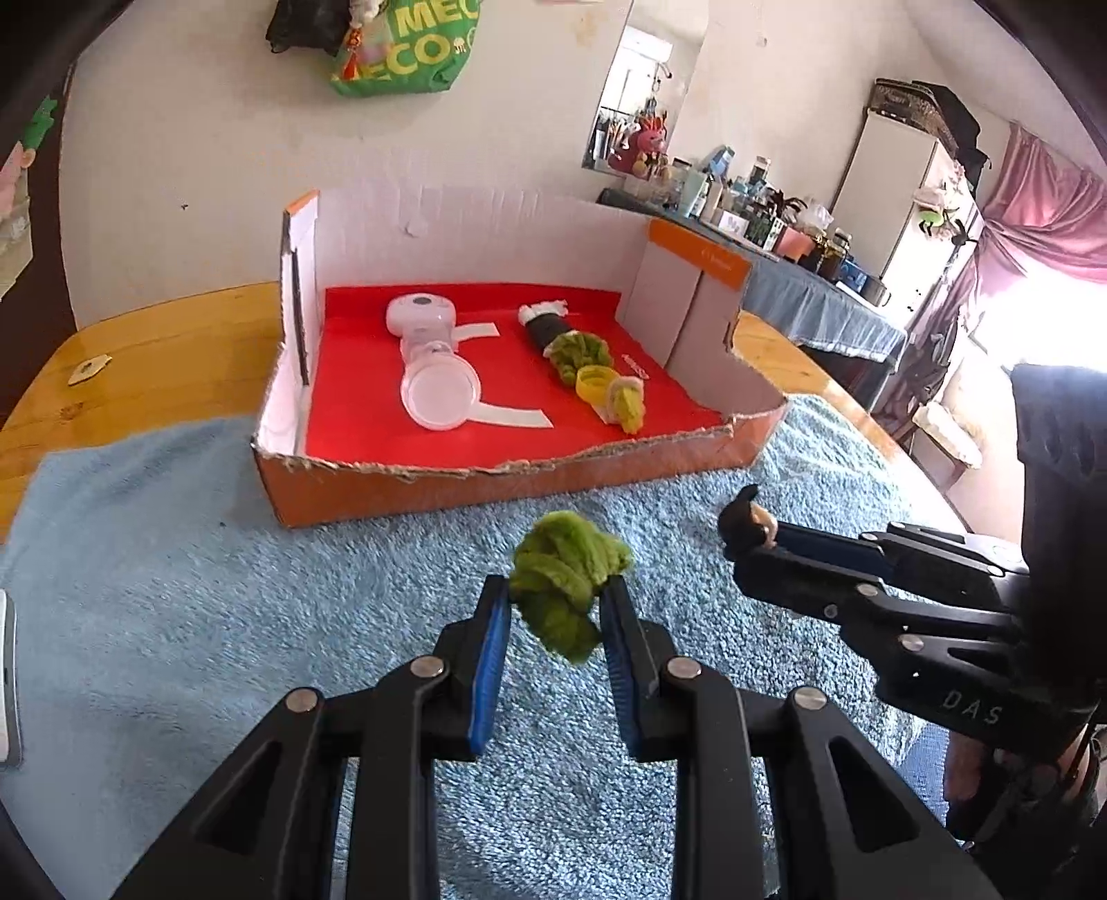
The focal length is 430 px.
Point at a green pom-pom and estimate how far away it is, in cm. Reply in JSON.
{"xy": [564, 574], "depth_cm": 11.0}
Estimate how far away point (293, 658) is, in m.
0.124
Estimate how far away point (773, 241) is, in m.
1.156
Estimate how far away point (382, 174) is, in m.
0.892
